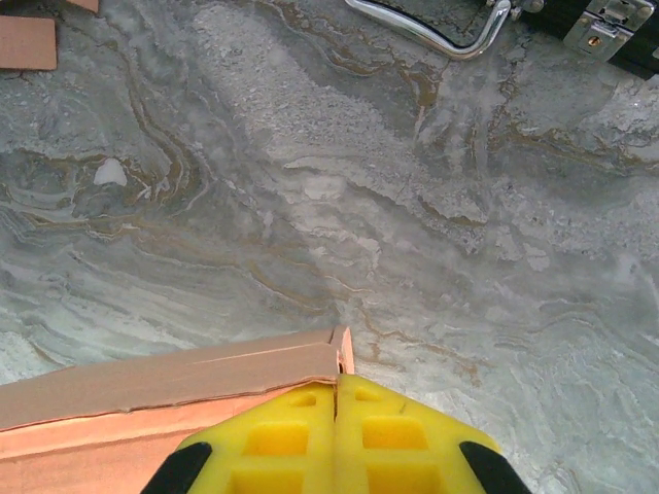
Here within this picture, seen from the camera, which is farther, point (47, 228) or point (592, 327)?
point (47, 228)

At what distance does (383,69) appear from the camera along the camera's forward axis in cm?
24.7

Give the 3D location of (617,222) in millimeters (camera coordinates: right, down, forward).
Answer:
(158, -14, 220)

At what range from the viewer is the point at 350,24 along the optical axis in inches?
10.01

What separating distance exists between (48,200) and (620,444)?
0.348 meters

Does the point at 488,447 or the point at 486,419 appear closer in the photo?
the point at 488,447

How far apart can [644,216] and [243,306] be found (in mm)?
227

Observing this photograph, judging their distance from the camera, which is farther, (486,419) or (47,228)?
(47,228)

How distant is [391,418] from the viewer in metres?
0.072

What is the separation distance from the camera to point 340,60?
0.821 ft

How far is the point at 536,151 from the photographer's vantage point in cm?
23.0

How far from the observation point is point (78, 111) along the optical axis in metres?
0.257

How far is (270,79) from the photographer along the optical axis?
25.1 cm

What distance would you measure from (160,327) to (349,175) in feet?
0.458

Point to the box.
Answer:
(154, 386)

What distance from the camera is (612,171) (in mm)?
225

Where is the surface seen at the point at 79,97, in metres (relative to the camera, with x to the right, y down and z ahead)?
(-0.163, -0.098, 0.259)

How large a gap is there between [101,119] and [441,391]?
0.262 metres
